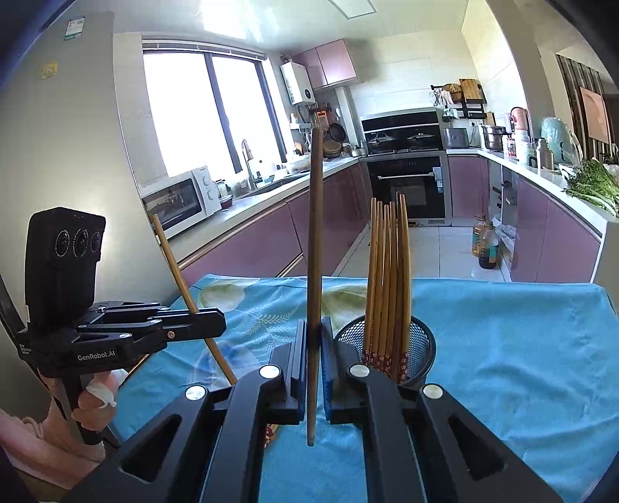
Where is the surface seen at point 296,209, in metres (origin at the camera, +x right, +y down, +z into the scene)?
(-0.081, -0.330, 1.314)

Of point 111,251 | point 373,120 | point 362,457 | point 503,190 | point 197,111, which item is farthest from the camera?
point 373,120

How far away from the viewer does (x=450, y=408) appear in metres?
0.055

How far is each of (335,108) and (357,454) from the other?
313.4cm

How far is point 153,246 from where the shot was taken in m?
0.537

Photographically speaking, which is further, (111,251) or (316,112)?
(316,112)

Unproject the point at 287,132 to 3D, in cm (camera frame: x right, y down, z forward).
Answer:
(-24.6, -140.2, 217.8)

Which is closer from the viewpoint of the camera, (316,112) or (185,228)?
(185,228)

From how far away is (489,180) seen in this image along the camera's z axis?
1.529m

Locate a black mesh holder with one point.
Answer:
(420, 348)

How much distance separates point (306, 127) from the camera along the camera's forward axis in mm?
2257

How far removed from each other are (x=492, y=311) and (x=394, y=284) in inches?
7.90

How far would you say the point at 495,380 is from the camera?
0.184m

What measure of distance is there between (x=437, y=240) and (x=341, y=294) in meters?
1.943

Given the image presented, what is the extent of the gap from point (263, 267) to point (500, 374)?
3.289ft

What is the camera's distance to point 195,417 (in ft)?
0.178

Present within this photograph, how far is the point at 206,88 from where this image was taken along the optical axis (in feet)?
4.468

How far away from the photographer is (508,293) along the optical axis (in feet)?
0.876
